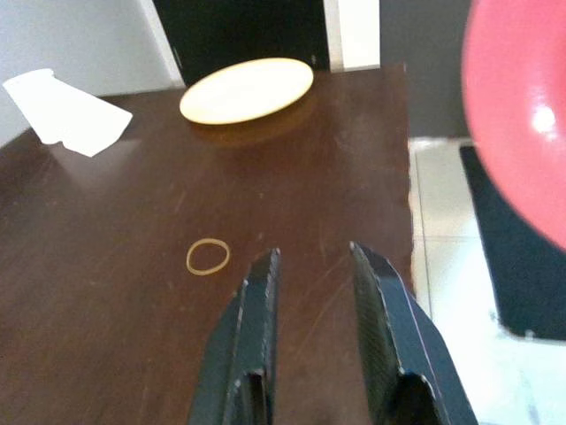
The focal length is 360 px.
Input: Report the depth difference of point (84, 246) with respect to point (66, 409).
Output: Approx. 135 mm.
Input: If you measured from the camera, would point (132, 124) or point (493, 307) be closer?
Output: Point (132, 124).
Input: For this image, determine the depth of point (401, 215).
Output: Approx. 321 mm.
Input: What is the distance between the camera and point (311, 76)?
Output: Approx. 535 mm.
